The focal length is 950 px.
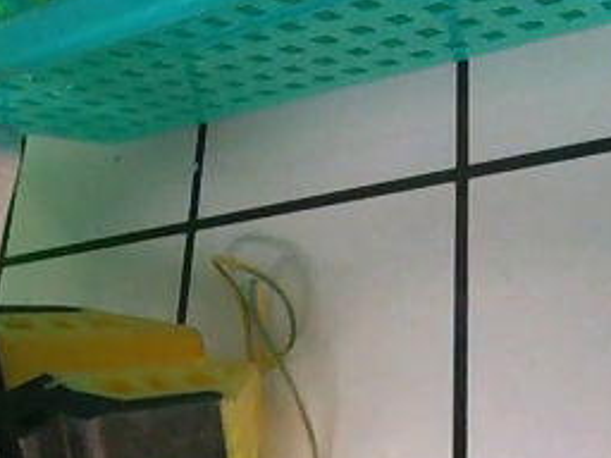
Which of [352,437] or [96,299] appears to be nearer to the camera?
[352,437]

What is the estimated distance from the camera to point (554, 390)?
0.217m

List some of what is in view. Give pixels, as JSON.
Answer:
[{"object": "yellow cable", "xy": [278, 378]}]

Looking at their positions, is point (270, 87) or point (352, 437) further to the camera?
point (270, 87)

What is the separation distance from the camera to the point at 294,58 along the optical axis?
0.240m

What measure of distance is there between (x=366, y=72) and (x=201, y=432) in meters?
0.105

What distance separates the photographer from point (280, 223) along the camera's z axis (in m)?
0.286

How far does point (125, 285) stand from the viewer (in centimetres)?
32.2

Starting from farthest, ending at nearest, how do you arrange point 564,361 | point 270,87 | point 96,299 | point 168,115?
point 96,299
point 168,115
point 270,87
point 564,361

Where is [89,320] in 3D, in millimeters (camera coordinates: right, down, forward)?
(-58, 25, 266)

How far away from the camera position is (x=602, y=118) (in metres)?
0.227

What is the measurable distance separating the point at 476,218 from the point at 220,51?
0.254 feet

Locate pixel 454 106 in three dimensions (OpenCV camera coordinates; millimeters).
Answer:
(41, -34, 257)

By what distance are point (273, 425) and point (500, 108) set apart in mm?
107

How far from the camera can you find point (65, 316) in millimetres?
268

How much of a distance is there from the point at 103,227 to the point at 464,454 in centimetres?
16.4

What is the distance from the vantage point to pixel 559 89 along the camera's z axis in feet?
0.778

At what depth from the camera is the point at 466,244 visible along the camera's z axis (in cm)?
24.3
